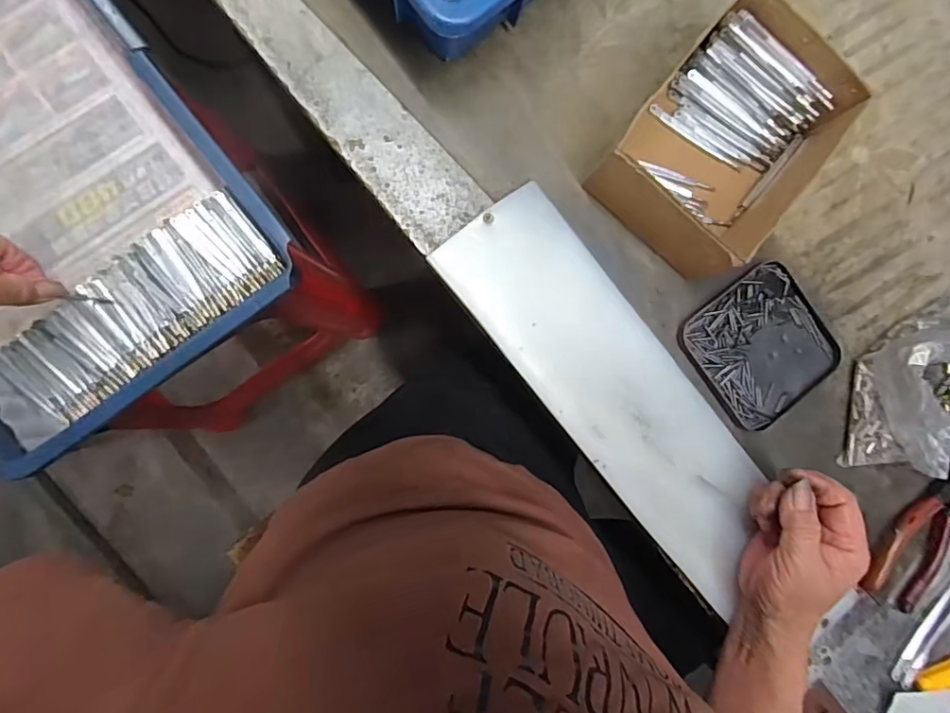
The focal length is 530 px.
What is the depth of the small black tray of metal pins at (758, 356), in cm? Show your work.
Endpoints: (720, 289), (800, 399)
True size ≈ 10.3 cm
Apparent size = √((800 − 720)² + (399 − 289)²) = 136 px
Distance from the camera = focal length × true size ÷ apparent size = 530 × 10.3 ÷ 136 = 40.1 cm
